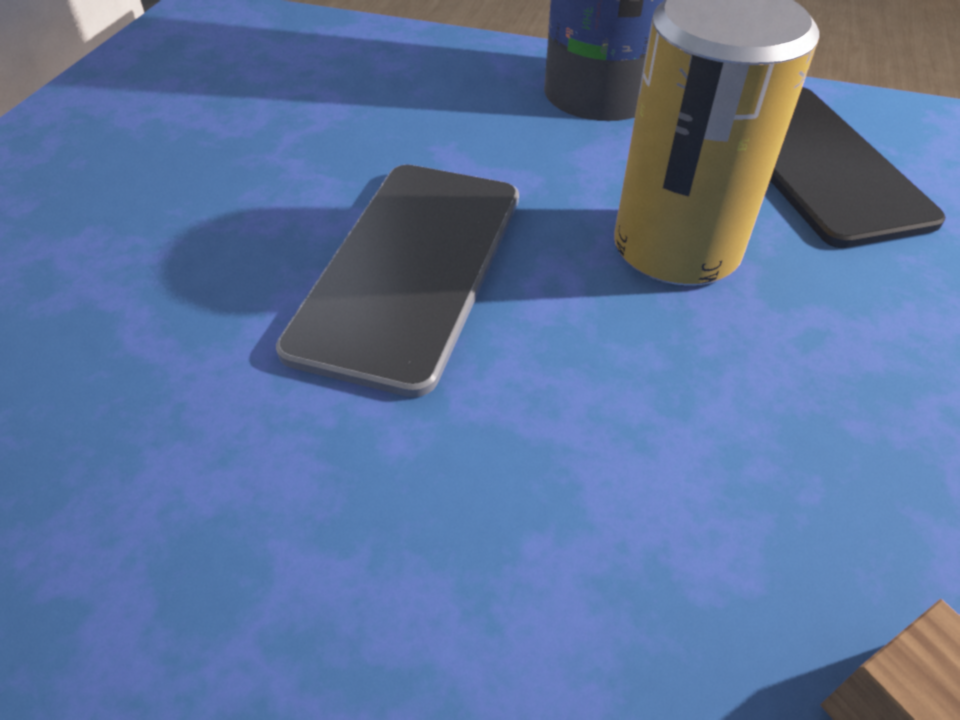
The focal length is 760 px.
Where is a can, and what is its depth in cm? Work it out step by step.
Location: (708, 132)
Endpoints: (633, 125), (779, 150)
Size in the image = √((779 − 633)² + (150 − 125)²) = 148 px
Actual size ≈ 6.3 cm
Distance = focal length × actual size ÷ size in the image = 760 × 6.3 ÷ 148 = 32.4 cm
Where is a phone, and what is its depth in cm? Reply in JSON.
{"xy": [846, 182], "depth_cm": 42.2}
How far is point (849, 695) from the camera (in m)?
0.228
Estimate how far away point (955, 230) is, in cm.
40.7
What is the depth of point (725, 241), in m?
0.353
